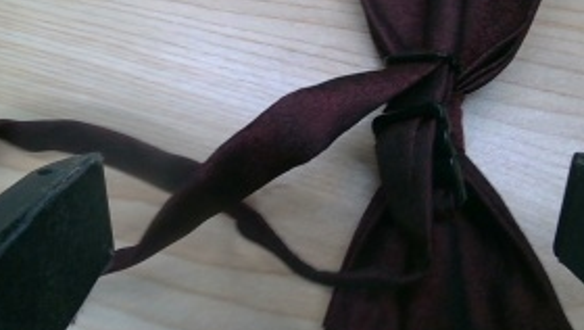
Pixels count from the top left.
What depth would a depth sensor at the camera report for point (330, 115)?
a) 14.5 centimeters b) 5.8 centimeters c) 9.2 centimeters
c
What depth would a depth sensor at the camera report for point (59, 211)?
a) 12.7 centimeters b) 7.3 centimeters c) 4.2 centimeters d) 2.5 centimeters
b
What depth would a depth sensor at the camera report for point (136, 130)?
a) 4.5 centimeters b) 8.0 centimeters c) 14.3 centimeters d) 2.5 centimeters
c
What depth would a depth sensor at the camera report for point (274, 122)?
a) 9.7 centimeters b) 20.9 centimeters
a
